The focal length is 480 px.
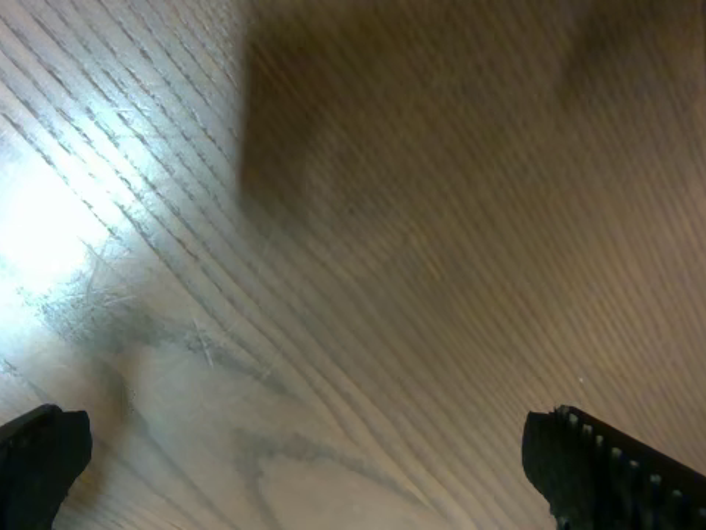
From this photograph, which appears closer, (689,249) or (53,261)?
(53,261)

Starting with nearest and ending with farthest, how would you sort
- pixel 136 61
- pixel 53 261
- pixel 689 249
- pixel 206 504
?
1. pixel 136 61
2. pixel 53 261
3. pixel 689 249
4. pixel 206 504

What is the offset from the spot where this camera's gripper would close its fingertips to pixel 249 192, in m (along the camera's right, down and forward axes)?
(-0.026, -0.059, 0.067)

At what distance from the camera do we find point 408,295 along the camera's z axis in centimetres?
19.0

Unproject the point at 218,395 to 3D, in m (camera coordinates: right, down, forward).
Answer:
(-0.057, 0.055, 0.199)

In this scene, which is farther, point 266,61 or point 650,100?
point 650,100

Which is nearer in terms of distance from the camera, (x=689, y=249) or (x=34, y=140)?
(x=34, y=140)

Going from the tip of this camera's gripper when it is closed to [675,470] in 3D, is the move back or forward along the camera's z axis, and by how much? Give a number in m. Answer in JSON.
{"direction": "back", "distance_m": 0.023}

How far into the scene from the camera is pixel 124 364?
185 millimetres

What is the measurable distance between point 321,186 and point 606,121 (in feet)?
0.329

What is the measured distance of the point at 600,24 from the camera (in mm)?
156

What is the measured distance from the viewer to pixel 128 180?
15.4 centimetres

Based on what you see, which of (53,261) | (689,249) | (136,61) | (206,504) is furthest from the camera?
(206,504)

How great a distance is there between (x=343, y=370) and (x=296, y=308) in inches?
1.45

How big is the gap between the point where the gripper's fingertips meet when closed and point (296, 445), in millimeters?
133

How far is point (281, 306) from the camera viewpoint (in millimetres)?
184

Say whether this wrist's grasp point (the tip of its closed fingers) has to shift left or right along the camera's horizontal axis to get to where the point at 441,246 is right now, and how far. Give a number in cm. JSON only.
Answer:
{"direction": "right", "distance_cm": 4.3}

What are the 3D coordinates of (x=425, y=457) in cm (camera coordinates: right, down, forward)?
(3.4, 9.2, 23.3)

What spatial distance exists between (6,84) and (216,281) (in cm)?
9.1

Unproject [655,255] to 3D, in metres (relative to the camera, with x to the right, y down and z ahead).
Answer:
(0.119, -0.004, 0.199)

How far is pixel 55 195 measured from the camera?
0.152 m

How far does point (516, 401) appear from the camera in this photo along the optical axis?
0.224m

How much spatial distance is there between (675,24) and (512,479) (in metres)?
0.206

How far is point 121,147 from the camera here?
149 mm

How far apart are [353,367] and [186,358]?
6.9 cm

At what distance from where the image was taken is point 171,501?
22.3 centimetres

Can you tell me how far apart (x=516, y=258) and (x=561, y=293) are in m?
0.027
